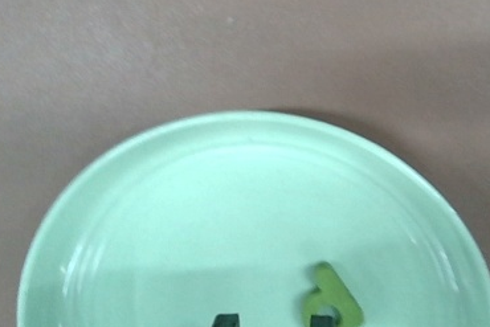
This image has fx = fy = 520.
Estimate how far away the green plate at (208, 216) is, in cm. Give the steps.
True span ≈ 17.9 cm
Opposite edges: (28, 253), (483, 263)
Span in the image = √((483 − 28)² + (263 − 253)²) = 455 px
Depth = focal length × true span ÷ span in the image = 520 × 17.9 ÷ 455 = 20.5 cm
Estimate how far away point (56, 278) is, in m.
0.219
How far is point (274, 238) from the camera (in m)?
0.222
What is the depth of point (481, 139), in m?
0.213
